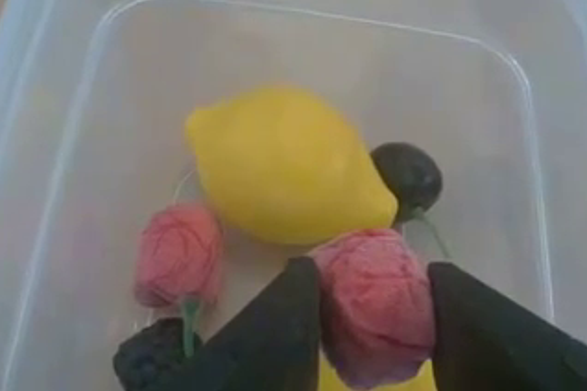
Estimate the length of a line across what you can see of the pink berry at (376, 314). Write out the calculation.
True size ~ 2.8 cm
Edges: (365, 230), (386, 384)
Apparent size = sqrt((386 - 365)**2 + (384 - 230)**2) = 155 px
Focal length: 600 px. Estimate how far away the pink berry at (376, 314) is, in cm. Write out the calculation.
Depth = focal length * true size / apparent size = 600 * 2.8 / 155 = 10.8 cm
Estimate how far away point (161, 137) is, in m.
0.207
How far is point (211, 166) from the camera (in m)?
0.159
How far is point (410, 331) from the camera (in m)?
0.100
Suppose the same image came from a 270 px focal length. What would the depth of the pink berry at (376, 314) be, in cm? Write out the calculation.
Depth = focal length * true size / apparent size = 270 * 2.8 / 155 = 4.9 cm
